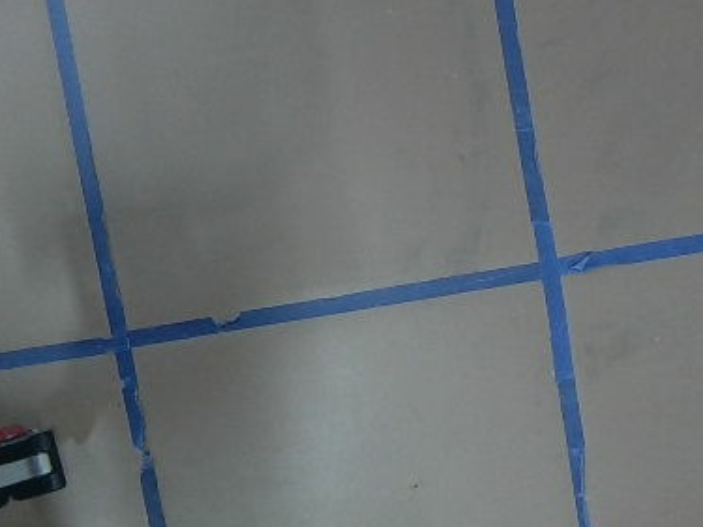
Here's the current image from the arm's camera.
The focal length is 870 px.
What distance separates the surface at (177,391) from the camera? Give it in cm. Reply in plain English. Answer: The camera is 50.3 cm from the surface at (177,391).
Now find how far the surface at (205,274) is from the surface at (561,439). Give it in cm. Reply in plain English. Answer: I get 21.8 cm.
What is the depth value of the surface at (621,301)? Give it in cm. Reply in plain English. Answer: The depth is 46.0 cm.
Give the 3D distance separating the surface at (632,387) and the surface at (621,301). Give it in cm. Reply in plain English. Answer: About 4.8 cm, straight-line.
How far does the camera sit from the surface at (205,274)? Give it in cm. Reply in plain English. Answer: Around 49.6 cm.
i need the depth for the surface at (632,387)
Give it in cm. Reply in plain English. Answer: I'd estimate 46.2 cm.
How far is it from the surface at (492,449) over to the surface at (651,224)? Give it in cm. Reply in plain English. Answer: ~15.1 cm
